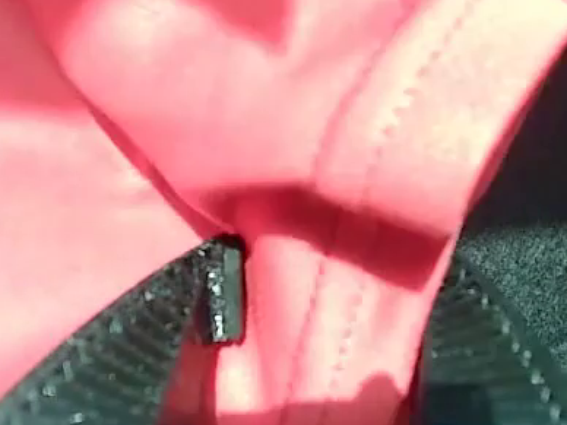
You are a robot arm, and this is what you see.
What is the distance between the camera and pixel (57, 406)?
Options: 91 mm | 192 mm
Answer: 91 mm
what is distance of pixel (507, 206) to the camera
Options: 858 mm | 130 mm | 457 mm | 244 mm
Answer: 244 mm
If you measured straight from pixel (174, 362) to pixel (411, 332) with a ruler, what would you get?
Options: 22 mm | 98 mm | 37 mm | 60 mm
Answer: 37 mm
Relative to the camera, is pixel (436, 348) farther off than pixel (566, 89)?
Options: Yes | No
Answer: No
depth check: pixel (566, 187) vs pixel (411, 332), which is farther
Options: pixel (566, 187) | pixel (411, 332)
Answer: pixel (566, 187)
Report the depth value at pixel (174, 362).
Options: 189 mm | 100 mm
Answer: 100 mm
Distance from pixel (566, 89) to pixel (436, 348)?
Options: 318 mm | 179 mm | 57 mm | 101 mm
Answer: 179 mm
